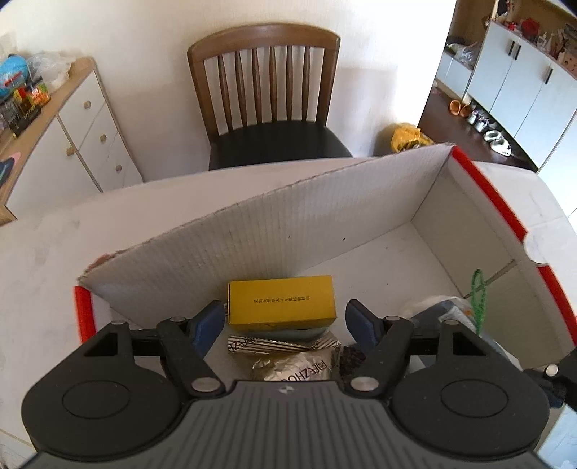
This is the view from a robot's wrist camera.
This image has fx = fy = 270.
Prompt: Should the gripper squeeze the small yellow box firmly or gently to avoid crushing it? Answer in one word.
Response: Gently

Prompt: What distance separates the spot @ (x=72, y=134) from the camera? A rough figure will do. Don't use digits.
Response: Nineteen inches

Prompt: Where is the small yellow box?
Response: It is inside the large open box on the table.

Prompt: How far into the scene is the wooden chair @ (x=266, y=93), counting from the camera? A rough figure will do. Don't use digits.
Response: Thirty-two inches

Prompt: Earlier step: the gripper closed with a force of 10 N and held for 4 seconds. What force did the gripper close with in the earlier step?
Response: 10 N

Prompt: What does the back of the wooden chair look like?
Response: It has a row of upright wooden slats under a curved top rail.

